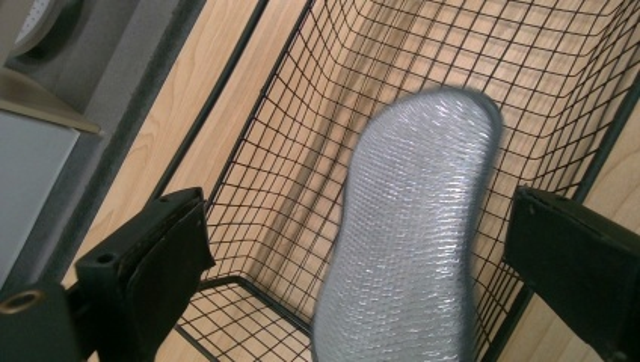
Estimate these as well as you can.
Guess how far the point at (x=542, y=257) is from the lens.
[a] 0.016 metres [b] 0.079 metres [c] 0.007 metres [d] 0.036 metres
[b]
So which is further, the point at (x=418, y=225) or the basket at (x=302, y=113)?
[a] the point at (x=418, y=225) [b] the basket at (x=302, y=113)
[b]
The point at (x=536, y=85) closer than 0.33 metres to the lens?
[a] No [b] Yes
[b]
Can you estimate how far the point at (x=32, y=55) is from the basket at (x=302, y=113)?
[a] 3.911 metres [b] 2.558 metres [c] 1.673 metres
[c]
Which sits further from the lens, the point at (x=32, y=55) or the point at (x=613, y=290)?
[a] the point at (x=613, y=290) [b] the point at (x=32, y=55)
[b]
